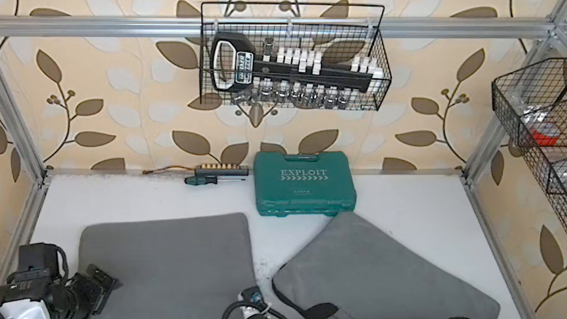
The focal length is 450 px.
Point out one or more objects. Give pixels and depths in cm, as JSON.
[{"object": "black socket rail set", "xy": [236, 62], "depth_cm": 85.5}, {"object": "green tool case", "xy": [319, 185], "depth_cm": 114.8}, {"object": "red item in basket", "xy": [546, 134], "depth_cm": 82.4}, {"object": "black screwdriver bit holder", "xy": [205, 174], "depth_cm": 121.4}, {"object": "red black cable", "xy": [188, 168], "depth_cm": 125.1}]
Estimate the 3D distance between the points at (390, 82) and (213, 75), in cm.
33.5
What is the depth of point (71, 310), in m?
0.721
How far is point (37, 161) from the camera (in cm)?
123.0
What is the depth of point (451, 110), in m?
1.116
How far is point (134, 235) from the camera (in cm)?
108.2
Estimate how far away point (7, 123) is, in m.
1.124
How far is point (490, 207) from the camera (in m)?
1.223
